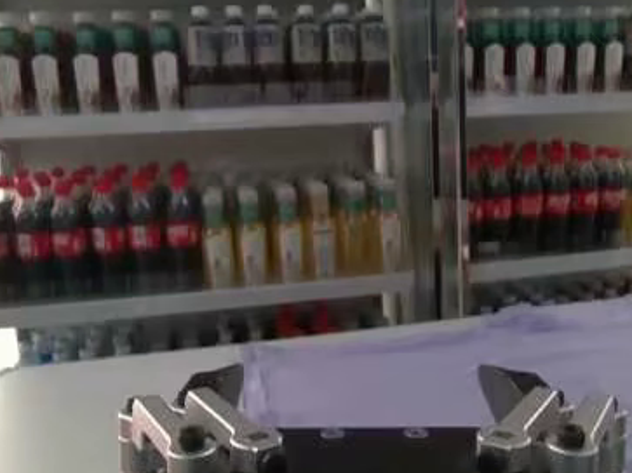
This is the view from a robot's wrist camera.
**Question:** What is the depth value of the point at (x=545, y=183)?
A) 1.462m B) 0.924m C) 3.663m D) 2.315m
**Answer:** B) 0.924m

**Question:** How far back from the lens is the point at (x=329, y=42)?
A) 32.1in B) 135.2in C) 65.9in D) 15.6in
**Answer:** A) 32.1in

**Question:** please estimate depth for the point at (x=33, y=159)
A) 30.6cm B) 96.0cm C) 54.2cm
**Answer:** B) 96.0cm

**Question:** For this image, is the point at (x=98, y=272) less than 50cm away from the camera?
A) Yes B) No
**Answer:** B) No

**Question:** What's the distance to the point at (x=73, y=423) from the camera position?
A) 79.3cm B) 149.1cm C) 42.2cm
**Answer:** C) 42.2cm

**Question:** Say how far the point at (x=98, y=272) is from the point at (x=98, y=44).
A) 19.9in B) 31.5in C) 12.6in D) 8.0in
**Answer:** C) 12.6in

